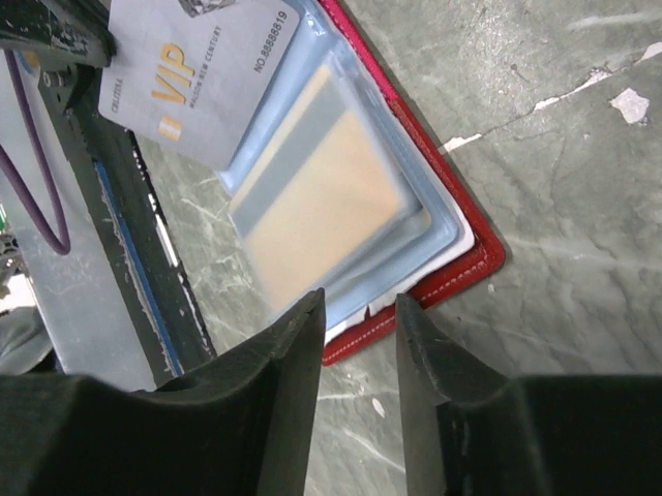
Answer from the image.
Please estimate how far the gold-tan card @ (327, 197) lies from the silver-grey VIP card @ (198, 62). Reply in plain English.
Answer: The actual distance between the gold-tan card @ (327, 197) and the silver-grey VIP card @ (198, 62) is close to 0.067 metres.
Which of point (237, 250) and the gold-tan card @ (327, 197) is the camera farther from? Reply in plain English.
Answer: Of point (237, 250) and the gold-tan card @ (327, 197), the one sitting further away is point (237, 250).
Tell me the distance between point (229, 329) and point (614, 346). Reply in plain English.
Answer: The vector from point (229, 329) to point (614, 346) has a length of 0.206 metres.
Report the depth value at the silver-grey VIP card @ (198, 62). Reply in plain English.
Answer: The distance between the camera and the silver-grey VIP card @ (198, 62) comes out to 0.162 metres.
What's the camera depth reading for point (229, 329)? Reply in plain English.
Answer: The distance between the camera and point (229, 329) comes out to 0.266 metres.
